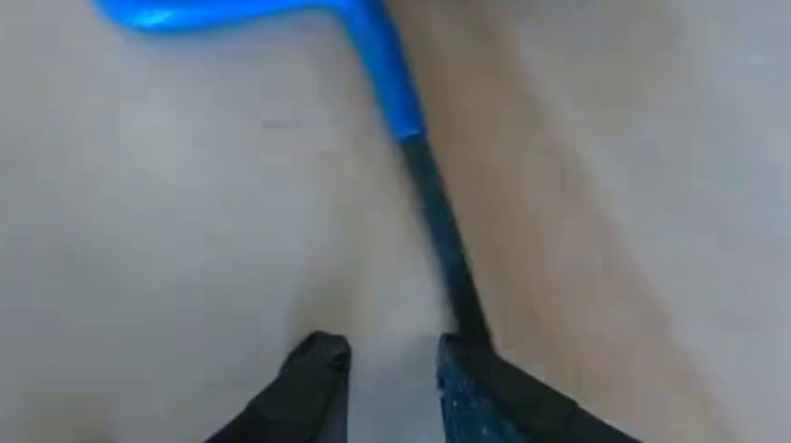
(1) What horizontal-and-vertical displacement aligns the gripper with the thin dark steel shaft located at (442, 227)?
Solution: Right by 0.3 in, then up by 1.0 in.
